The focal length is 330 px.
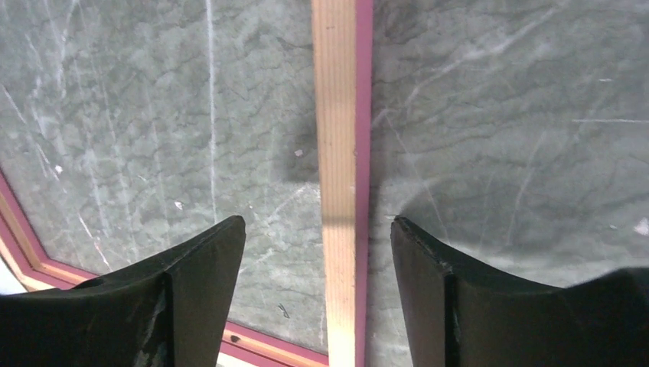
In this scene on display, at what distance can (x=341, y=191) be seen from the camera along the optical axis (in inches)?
5.40

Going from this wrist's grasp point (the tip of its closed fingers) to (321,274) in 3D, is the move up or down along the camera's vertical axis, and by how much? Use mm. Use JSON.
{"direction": "down", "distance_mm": 33}

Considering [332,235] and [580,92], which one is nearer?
[580,92]

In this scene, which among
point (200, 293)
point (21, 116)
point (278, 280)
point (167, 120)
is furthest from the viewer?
point (21, 116)

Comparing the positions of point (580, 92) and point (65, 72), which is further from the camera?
point (65, 72)

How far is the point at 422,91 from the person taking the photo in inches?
4.86

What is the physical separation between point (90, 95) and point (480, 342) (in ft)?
0.749

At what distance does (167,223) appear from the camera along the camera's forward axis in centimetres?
22.0

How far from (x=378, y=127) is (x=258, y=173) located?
0.227 ft

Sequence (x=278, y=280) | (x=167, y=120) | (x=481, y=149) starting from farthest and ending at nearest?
(x=278, y=280) > (x=167, y=120) > (x=481, y=149)

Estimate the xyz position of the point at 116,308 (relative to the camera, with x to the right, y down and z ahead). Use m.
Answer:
(-0.040, 0.024, 0.061)

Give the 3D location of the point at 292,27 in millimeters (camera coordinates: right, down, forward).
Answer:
(-15, -61, 131)

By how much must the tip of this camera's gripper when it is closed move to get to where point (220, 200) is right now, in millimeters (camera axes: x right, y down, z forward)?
(-57, -8, 41)

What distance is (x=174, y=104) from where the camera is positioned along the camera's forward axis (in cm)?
17.2

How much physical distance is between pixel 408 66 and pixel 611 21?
0.194ft

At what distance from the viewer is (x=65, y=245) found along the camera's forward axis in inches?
11.46

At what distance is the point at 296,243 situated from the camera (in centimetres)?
18.3

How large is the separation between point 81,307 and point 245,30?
0.120m

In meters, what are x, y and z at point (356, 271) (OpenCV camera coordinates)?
(0.012, 0.042, 0.157)

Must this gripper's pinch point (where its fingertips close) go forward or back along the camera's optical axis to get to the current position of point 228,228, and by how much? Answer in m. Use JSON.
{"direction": "back", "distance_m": 0.023}

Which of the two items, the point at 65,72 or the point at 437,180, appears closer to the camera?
the point at 437,180

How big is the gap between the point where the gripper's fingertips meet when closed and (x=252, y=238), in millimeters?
62

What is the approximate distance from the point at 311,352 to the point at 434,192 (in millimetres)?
149

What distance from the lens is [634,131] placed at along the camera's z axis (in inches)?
4.13

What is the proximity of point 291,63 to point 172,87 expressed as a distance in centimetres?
7.0

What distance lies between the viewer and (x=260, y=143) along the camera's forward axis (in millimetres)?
162

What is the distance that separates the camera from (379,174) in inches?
5.72
